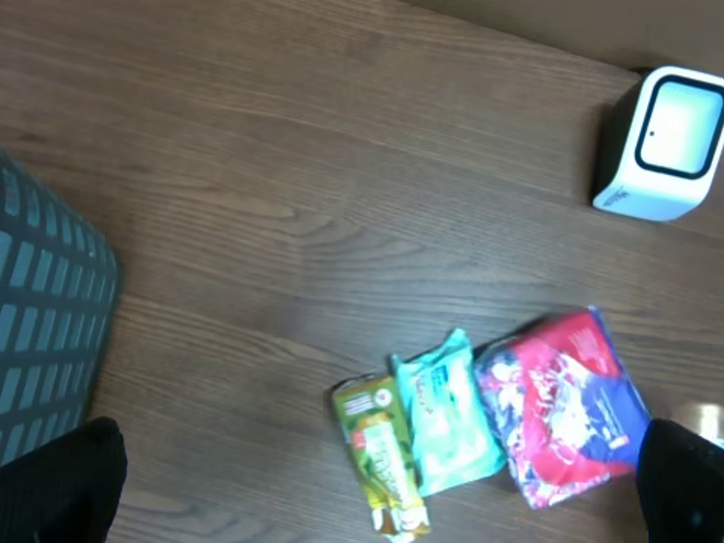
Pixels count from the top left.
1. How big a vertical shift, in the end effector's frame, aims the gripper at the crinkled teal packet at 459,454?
Just 261 mm down.
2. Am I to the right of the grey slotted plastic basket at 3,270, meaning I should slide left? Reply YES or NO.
YES.
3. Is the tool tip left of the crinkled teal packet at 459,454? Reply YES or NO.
YES.
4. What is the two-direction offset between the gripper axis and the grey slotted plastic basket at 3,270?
It's 190 mm to the left and 36 mm down in the gripper's frame.
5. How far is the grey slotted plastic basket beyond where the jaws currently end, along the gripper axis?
153 mm in the pointing direction.
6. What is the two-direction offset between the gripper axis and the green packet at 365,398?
Aligning the claw with the green packet at 365,398 in the tool frame takes 6 mm to the left and 206 mm down.
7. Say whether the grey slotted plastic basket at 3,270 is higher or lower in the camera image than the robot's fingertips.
In the camera image, the grey slotted plastic basket at 3,270 appears higher than the robot's fingertips.
